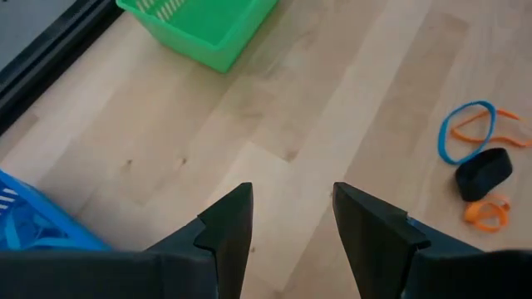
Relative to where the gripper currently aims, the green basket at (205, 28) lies 0.080 meters to the left and 0.083 meters up.
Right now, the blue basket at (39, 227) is 0.228 meters from the gripper tips.
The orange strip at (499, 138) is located 0.264 meters from the end effector's fingertips.
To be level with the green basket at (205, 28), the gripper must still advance 0.229 meters.
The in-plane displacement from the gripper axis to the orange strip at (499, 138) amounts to 0.215 meters to the right and 0.020 meters down.
